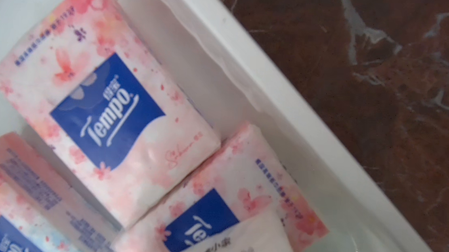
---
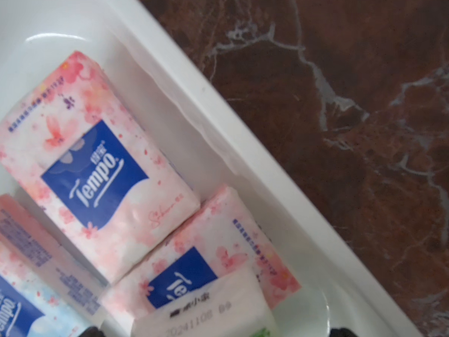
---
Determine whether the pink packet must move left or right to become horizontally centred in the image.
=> right
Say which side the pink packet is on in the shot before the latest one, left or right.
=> left
